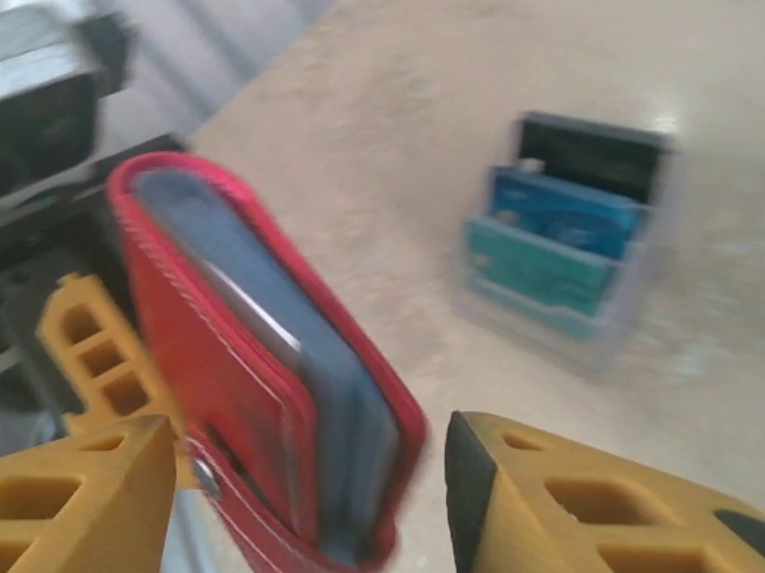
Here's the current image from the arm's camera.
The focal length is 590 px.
To push the blue credit card @ (584, 217) out of the shot without it ever being centred, should the camera turn left or right?
Answer:
left
If I nudge the blue credit card @ (584, 217) horizontally to increase its separation from the gripper, does it move right or left?
Answer:
right
